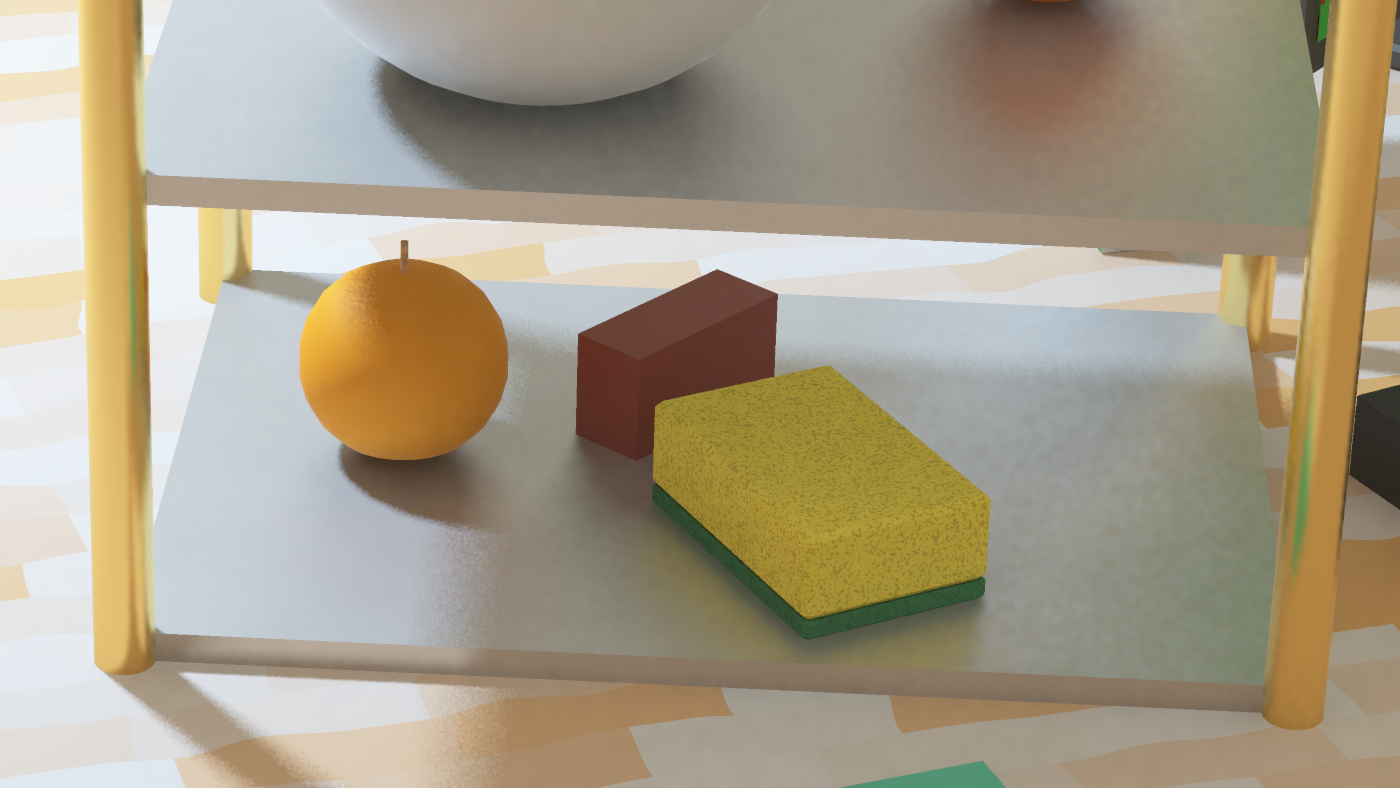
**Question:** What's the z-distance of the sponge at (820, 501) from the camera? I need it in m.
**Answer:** 1.44 metres

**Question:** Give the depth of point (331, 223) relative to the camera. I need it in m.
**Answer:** 1.69 metres

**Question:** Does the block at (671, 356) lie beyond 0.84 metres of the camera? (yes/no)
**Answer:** yes

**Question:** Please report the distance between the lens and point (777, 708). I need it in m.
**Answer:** 1.42 metres

